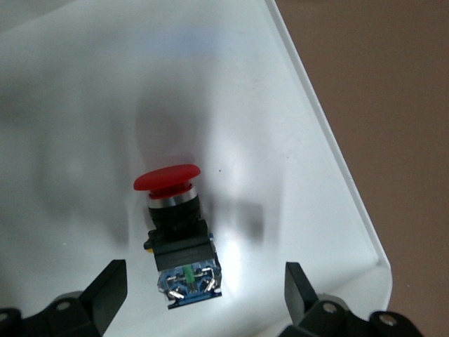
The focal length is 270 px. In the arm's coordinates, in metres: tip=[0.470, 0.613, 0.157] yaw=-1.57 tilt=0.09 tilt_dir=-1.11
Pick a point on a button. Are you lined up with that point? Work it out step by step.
Button: pixel (174, 225)
Going straight down, the gripper lands at: (208, 268)
Offset right in the picture ≈ -0.020 m
Offset up in the picture ≈ 0.028 m
Picture right, in the arm's axes = (cos(yaw), sin(yaw)) = (cos(-1.57), sin(-1.57)) = (0.001, -1.000)
Picture up, in the arm's axes = (-sin(yaw), cos(yaw)) = (1.000, 0.001)
Move = offset right × picture right + offset up × picture up = -0.020 × (0.001, -1.000) + 0.028 × (1.000, 0.001) = (0.028, 0.020) m
Goal = tip + move = (0.470, 0.613) + (0.028, 0.020) = (0.498, 0.633) m
Length of the move = √(0.028² + 0.020²) = 0.034 m
Lined up (within 0.02 m)? 0.034 ≥ 0.02, so no
